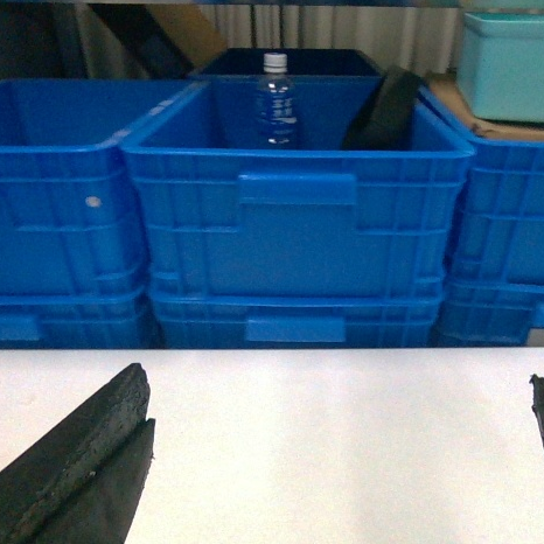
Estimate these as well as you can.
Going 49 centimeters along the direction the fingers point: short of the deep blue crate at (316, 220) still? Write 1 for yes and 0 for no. 0
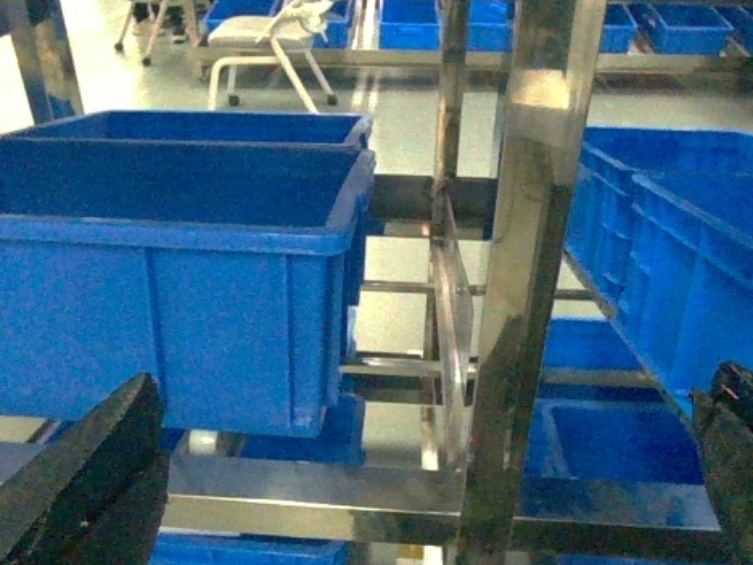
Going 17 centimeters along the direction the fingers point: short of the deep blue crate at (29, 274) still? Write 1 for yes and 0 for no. 1
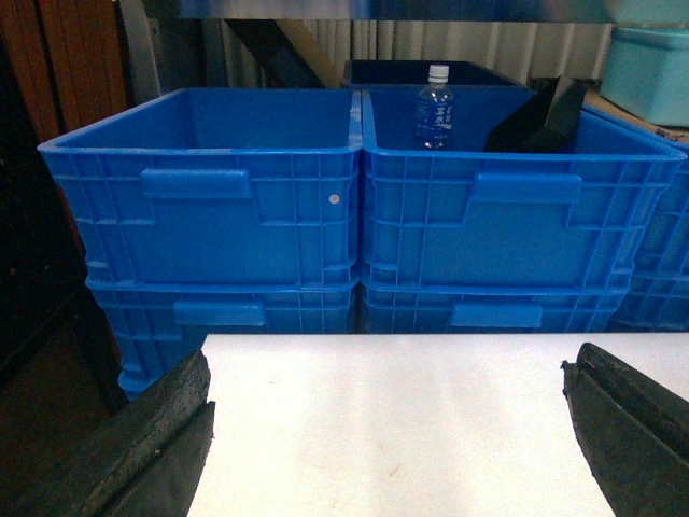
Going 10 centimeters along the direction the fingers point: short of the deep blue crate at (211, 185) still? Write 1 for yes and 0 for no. 1
